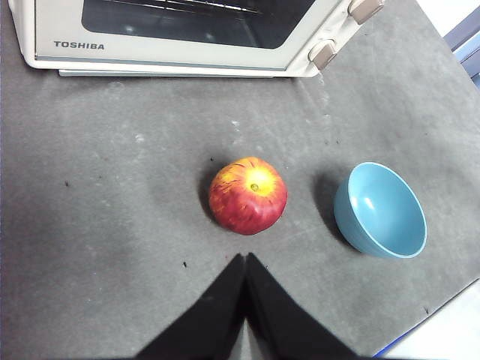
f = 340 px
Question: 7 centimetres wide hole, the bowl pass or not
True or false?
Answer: false

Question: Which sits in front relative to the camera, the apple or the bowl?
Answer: the apple

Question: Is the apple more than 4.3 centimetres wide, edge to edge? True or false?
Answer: true

